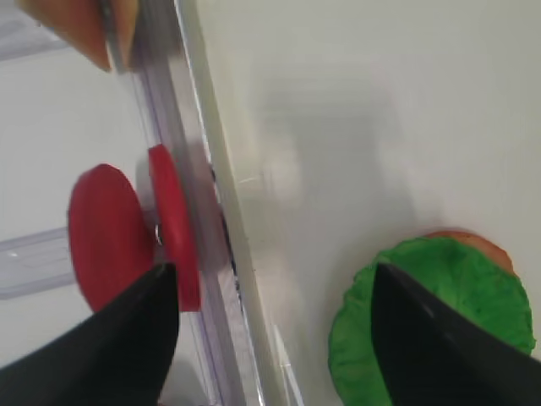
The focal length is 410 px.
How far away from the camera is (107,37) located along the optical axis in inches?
9.43

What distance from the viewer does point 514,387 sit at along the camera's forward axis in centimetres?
6.1

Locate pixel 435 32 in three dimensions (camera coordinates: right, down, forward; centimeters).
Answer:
(9.7, -9.0, 24.7)

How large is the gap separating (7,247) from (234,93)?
162 millimetres

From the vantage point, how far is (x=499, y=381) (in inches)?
2.49

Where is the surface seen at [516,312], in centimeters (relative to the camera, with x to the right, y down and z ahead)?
(14.0, 7.3, 23.8)

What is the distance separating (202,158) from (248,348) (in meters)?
0.118

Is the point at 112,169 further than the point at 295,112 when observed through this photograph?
No

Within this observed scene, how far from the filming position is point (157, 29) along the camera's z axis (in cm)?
24.2

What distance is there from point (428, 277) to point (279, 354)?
0.327ft

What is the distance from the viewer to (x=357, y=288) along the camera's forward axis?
0.757 feet

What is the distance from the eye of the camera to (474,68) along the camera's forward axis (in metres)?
0.249

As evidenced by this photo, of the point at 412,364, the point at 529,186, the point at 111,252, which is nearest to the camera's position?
the point at 412,364

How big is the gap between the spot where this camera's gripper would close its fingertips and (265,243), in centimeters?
13.0

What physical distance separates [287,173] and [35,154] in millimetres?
149

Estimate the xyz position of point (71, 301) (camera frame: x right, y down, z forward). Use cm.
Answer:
(-11.9, 7.0, 24.9)

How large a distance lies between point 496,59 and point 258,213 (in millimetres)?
169

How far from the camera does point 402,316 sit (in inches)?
3.70

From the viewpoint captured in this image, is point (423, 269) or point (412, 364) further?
point (423, 269)

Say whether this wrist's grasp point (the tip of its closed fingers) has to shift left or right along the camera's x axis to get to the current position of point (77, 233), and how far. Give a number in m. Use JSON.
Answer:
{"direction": "left", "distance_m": 0.078}

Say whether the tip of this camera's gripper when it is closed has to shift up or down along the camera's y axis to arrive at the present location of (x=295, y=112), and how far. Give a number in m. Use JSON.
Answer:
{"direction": "up", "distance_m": 0.072}

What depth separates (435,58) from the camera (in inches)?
9.78

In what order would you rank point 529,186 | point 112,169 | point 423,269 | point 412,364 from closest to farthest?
point 412,364, point 112,169, point 423,269, point 529,186

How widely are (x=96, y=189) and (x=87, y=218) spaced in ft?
0.056

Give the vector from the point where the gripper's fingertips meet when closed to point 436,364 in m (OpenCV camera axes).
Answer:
(0.029, 0.005, -0.044)

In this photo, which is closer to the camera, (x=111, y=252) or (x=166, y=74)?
(x=111, y=252)

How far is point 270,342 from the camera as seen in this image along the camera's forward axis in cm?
25.0
